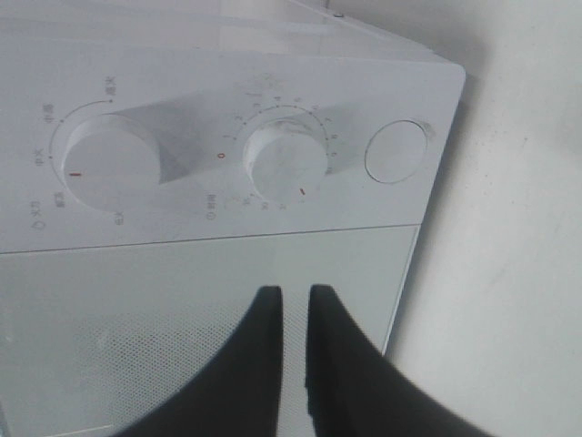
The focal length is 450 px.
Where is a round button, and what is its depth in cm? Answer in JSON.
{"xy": [396, 150], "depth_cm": 23.5}
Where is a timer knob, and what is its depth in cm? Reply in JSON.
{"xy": [281, 164], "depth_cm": 20.1}
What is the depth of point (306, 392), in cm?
30.5
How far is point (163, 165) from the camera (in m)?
0.203
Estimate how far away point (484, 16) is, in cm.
23.9
